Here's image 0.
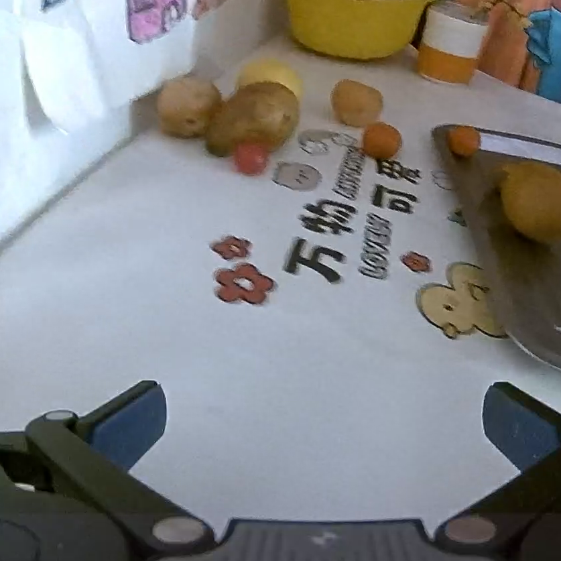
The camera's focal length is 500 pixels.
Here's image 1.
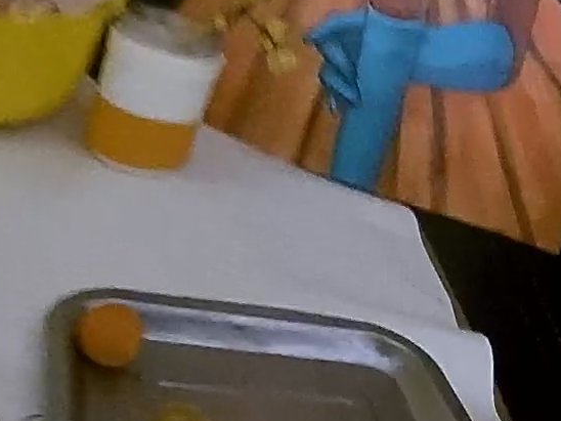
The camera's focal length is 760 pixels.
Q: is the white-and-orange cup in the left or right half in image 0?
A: right
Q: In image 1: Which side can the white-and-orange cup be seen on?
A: left
